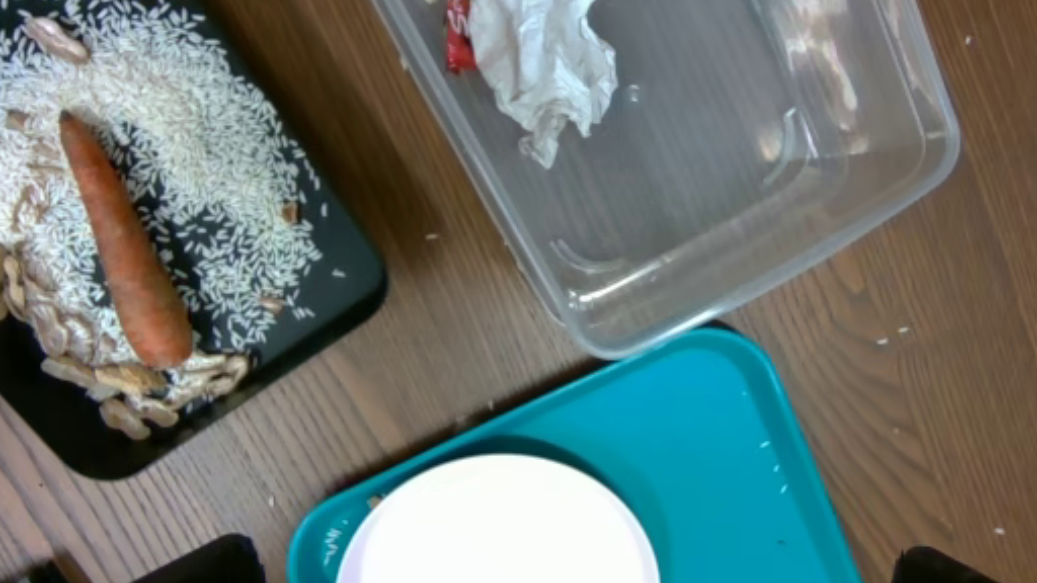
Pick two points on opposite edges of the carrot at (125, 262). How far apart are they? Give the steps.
Actual span ~ 12.1 cm
Endpoints: (61, 133), (176, 364)
Apparent span = sqrt((176 - 61)**2 + (364 - 133)**2) = 258 px
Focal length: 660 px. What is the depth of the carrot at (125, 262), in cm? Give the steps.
Depth = focal length * actual span / apparent span = 660 * 12.1 / 258 = 31.0 cm
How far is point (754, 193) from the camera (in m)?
0.372
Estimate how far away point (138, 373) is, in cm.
33.7
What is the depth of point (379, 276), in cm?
34.7
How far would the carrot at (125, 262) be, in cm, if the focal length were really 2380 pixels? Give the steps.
Depth = focal length * actual span / apparent span = 2380 * 12.1 / 258 = 111.6 cm
